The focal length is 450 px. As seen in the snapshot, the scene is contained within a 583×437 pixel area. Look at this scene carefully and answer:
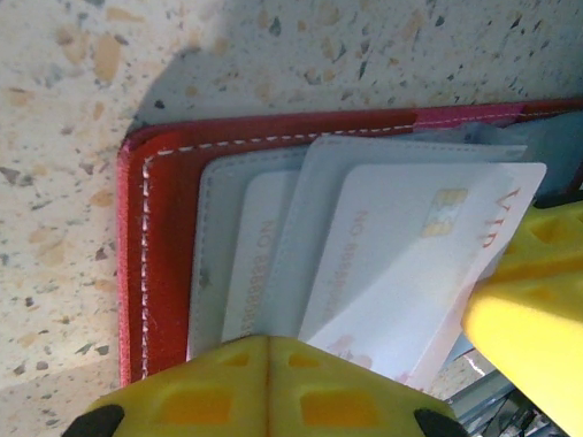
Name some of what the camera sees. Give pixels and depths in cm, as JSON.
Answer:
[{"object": "pale pinkish-white credit card", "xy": [411, 254], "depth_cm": 10.3}]

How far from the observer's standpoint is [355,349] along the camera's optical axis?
114 millimetres

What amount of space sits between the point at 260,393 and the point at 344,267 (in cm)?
3.4

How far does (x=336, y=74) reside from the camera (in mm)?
75

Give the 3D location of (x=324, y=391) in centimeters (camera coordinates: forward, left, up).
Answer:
(7.1, -0.5, -2.7)

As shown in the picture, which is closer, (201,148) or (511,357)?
(201,148)

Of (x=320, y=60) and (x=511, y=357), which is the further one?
(x=511, y=357)

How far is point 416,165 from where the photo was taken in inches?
3.46

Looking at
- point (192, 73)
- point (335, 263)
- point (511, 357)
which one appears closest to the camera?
point (192, 73)

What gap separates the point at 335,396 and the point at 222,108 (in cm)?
4.8

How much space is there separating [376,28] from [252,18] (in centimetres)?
2.5

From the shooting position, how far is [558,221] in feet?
0.428

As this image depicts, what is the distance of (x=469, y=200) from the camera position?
0.102 meters

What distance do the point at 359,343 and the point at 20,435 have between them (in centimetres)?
7.5

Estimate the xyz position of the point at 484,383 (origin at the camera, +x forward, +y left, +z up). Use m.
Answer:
(0.292, -0.120, -0.103)

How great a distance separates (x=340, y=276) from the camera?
0.094 m

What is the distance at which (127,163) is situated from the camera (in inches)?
2.32

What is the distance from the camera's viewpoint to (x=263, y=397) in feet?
0.220
